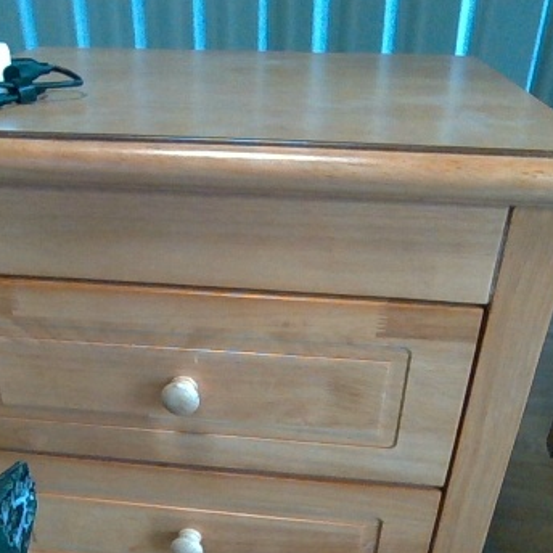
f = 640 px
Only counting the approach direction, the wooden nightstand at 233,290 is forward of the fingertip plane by 277 mm.
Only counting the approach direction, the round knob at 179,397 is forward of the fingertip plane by 266 mm.
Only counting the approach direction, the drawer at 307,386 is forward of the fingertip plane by 272 mm.
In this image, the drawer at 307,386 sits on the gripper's right.
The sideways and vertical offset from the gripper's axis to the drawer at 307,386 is 40 mm to the right and 171 mm down.
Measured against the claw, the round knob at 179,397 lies left.
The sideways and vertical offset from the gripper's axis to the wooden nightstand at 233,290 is 8 mm to the left and 103 mm down.
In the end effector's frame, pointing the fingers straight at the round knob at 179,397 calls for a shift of 44 mm to the left and 176 mm down.
